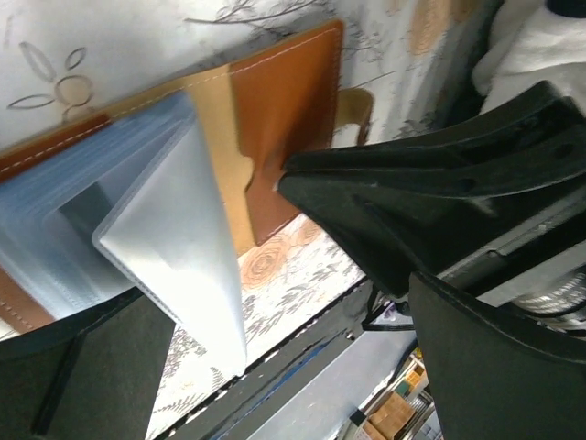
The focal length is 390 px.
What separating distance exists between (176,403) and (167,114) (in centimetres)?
20.0

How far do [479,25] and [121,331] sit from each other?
0.30 metres

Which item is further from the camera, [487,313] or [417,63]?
[417,63]

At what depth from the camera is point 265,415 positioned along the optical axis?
384 millimetres

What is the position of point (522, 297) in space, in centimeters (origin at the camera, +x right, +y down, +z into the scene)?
(10.2, 3.4, 17.1)

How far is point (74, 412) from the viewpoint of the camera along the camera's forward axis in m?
0.08

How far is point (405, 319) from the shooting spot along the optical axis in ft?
1.61

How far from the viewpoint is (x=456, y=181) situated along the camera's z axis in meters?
0.15

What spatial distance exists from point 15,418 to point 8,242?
0.189 ft

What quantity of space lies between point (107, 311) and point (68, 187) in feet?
0.12

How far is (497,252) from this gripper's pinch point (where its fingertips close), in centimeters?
8.0

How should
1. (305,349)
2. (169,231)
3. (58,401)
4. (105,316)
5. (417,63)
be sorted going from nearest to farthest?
(58,401), (105,316), (169,231), (417,63), (305,349)

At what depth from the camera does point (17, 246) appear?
0.346 feet

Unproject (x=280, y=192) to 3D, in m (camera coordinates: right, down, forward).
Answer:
(-0.005, -0.012, 0.180)

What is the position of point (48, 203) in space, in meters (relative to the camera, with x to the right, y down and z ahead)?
(-0.064, -0.004, 0.104)

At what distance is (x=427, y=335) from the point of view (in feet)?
0.42

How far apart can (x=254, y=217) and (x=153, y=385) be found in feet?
0.32

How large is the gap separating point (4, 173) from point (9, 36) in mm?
35

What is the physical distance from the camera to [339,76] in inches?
7.31

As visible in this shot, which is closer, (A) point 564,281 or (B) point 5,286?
(B) point 5,286

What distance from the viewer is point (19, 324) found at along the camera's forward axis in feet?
0.44

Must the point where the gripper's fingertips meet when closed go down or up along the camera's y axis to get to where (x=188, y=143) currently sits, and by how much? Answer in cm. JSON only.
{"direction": "up", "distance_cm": 4.6}

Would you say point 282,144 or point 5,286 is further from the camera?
point 282,144

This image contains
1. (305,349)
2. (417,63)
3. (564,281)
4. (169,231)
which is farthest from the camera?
(305,349)

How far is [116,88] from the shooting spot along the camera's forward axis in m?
0.12

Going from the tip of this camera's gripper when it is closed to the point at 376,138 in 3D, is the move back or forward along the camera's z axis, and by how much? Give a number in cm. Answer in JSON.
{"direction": "forward", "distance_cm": 10.5}

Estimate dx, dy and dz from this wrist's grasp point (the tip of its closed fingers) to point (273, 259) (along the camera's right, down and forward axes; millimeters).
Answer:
(-13, 4, 95)
